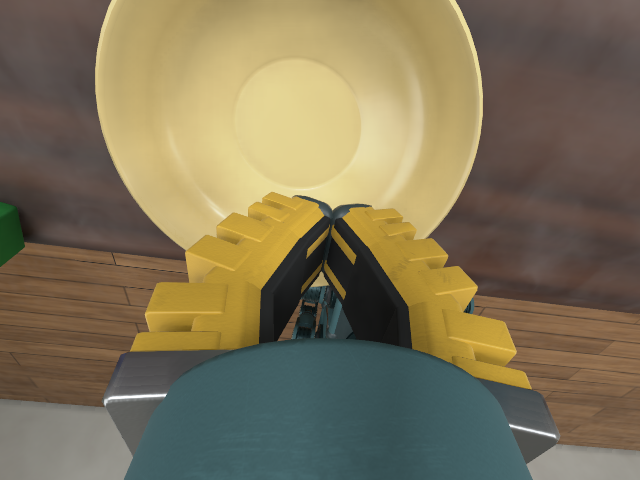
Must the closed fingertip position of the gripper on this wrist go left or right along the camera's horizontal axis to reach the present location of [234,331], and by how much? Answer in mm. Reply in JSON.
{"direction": "left", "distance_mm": 20}

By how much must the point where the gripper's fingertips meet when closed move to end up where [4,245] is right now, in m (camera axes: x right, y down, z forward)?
(-0.237, 0.001, 0.115)

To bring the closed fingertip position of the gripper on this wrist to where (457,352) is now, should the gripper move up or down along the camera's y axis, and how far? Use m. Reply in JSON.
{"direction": "down", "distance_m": 0.021}

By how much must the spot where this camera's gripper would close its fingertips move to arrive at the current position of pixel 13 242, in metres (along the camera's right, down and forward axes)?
(-0.238, -0.001, 0.123)

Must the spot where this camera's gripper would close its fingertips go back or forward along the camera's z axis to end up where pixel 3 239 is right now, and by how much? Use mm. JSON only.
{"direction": "forward", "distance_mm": 112}

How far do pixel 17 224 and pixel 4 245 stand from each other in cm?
1.7

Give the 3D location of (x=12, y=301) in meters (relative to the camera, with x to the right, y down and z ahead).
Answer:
(-1.453, 0.291, 1.479)

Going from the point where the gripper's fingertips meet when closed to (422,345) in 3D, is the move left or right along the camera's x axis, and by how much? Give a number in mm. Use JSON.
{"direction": "right", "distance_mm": 20}

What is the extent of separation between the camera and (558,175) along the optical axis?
21.2cm

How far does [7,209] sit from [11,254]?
0.128 feet

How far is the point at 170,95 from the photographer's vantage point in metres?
0.167

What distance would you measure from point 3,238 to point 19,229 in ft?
0.048

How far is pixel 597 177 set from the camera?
212 mm

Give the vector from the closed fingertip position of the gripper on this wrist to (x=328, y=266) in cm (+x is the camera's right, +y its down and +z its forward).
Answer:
(0.1, 0.7, 0.2)

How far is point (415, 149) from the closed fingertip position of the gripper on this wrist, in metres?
0.101

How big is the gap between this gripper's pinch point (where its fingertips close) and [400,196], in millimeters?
98

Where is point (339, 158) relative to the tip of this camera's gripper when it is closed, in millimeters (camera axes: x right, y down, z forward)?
(10, -55, 81)

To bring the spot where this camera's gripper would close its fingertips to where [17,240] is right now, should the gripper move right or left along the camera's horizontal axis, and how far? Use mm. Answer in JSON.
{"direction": "left", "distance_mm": 239}

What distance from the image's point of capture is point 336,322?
75.3 centimetres

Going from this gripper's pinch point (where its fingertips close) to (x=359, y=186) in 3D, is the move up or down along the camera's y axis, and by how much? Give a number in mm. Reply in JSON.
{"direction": "up", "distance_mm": 38}
